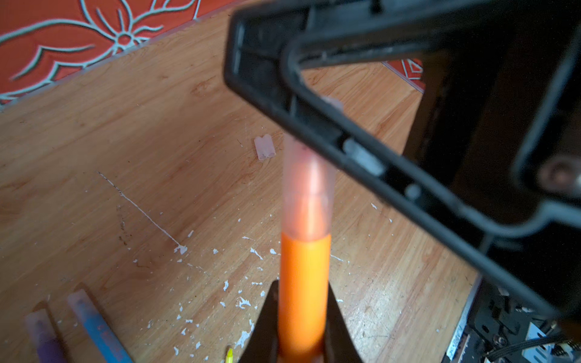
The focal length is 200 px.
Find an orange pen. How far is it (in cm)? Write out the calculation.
Position in the image: (301, 251)
Endpoints: (281, 248), (330, 250)
Size in pixels = √((330 − 281)² + (250 − 248)²) = 49 px
Physical size ≈ 1.5 cm
Depth = focal length × physical size ÷ size in pixels = 200 × 1.5 ÷ 49 = 6.1 cm
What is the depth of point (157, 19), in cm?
43.4
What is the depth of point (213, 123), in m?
0.366
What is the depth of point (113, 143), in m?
0.328
